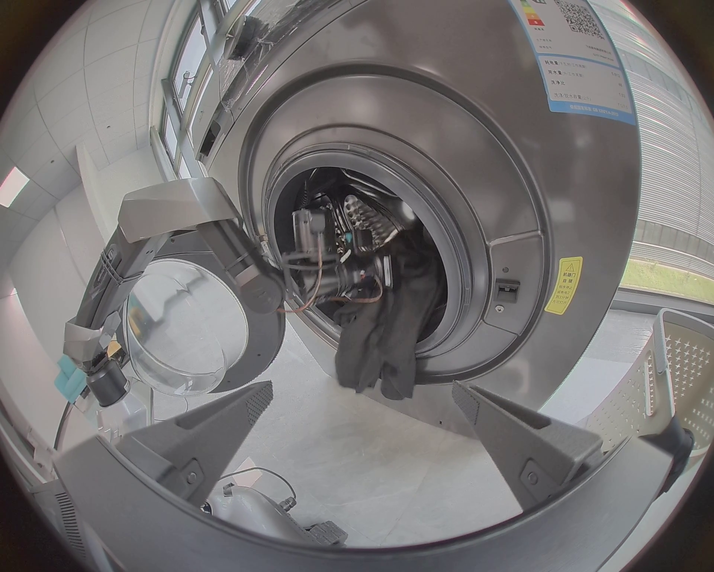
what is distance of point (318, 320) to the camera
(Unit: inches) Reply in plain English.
Point (318, 320) appears at a camera distance of 16.2 in.
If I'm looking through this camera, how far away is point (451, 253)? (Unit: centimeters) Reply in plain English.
The range from the camera to point (451, 253) is 15.6 cm.
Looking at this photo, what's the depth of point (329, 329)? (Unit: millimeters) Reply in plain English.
The distance between the lens and point (329, 329) is 405 mm.
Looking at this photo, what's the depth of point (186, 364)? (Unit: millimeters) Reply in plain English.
The range from the camera to point (186, 364) is 350 mm.
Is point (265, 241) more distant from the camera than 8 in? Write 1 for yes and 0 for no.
1
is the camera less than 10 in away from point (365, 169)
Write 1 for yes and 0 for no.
1
